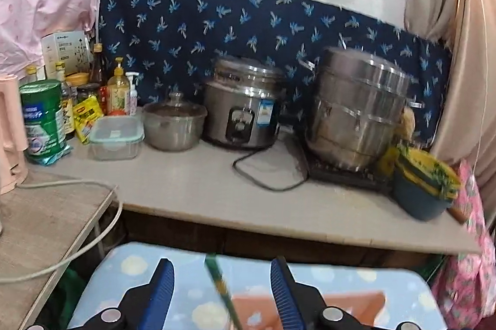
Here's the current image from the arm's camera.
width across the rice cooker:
225 millimeters
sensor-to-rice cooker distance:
694 millimeters
